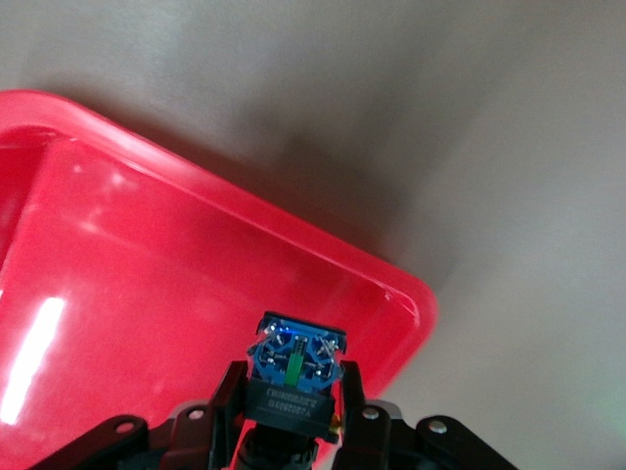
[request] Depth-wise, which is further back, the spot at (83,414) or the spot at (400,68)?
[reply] the spot at (83,414)
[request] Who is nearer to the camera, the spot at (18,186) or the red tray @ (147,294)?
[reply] the spot at (18,186)
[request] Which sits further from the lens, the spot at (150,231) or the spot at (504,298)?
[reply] the spot at (504,298)
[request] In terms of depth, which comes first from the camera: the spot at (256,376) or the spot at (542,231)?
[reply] the spot at (256,376)
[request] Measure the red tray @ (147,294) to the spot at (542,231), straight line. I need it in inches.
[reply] 10.2 in
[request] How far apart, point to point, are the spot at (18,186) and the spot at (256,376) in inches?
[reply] 5.9 in
